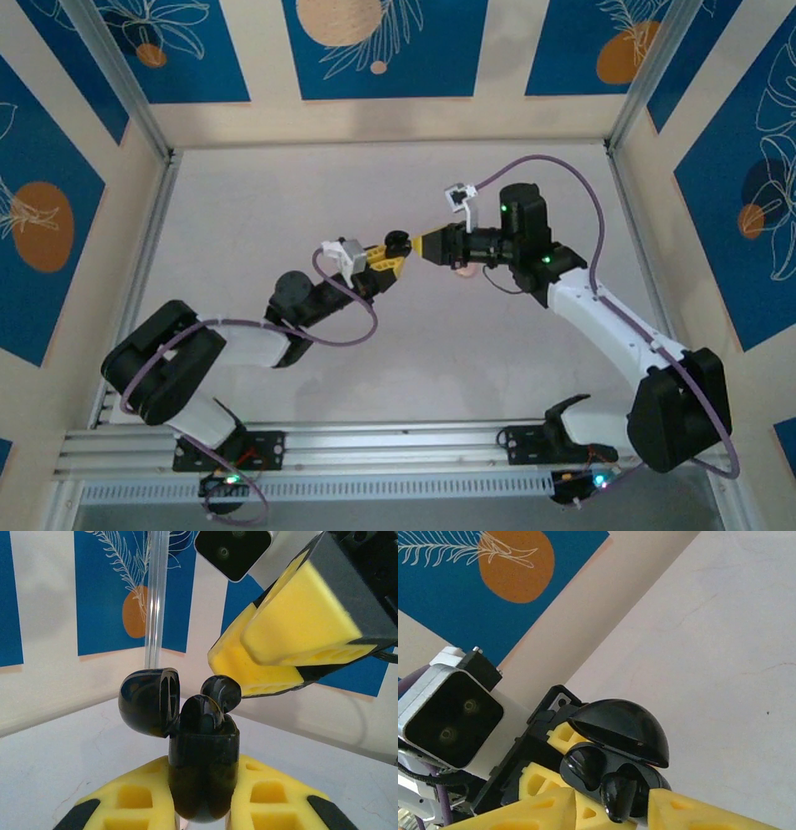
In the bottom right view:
- Please give distance of the point at (701, 615) from the earbud seen at (622, 796). Use a full sentence.
- The 3D distance between the point at (701, 615) and the earbud seen at (622, 796) comes to 485mm.
- Please give distance of the point at (678, 738) from the point at (558, 730). Use a full sentence.
- The 3D distance between the point at (678, 738) and the point at (558, 730) comes to 283mm.
- Please give distance of the point at (793, 636) from the point at (595, 716). Use a full sentence.
- The 3D distance between the point at (793, 636) and the point at (595, 716) comes to 369mm.
- Please give distance of the point at (518, 609) from the point at (687, 698). Use a full sentence.
- The 3D distance between the point at (518, 609) and the point at (687, 698) comes to 437mm.
- Give the depth of the point at (701, 615) relative to the camera. Use a full sentence.
- The camera sees the point at (701, 615) at a depth of 530mm.
- I'd like to know which is nearer the camera: the earbud seen at (622, 796) or the point at (558, 730). Use a full sentence.
- Of the earbud seen at (622, 796) and the point at (558, 730), the camera is closer to the earbud seen at (622, 796).
- camera to the point at (793, 636) distance pls
Tell me briefly.
- The point at (793, 636) sits 381mm from the camera.
- depth check: the point at (678, 738) beyond the point at (518, 609)? Answer yes or no.
- No
